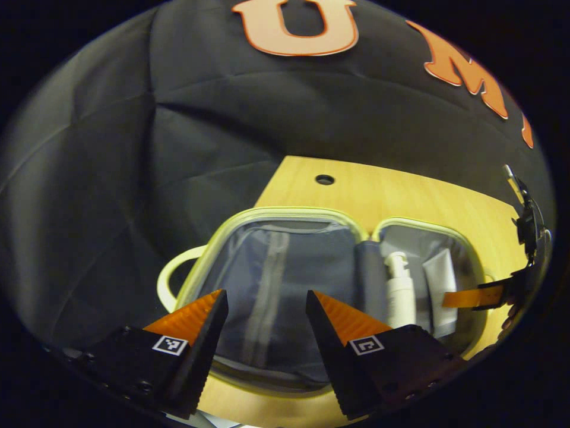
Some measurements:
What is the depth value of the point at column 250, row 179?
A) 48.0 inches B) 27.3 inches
B)
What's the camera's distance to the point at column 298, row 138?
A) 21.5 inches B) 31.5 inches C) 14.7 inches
A)
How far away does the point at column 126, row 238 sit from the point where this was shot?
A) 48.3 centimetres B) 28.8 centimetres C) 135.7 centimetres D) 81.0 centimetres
A)
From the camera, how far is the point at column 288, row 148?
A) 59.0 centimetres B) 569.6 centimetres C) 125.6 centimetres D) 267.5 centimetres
A)
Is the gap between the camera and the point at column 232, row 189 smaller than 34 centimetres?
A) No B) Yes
A)
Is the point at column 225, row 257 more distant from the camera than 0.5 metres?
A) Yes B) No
B)
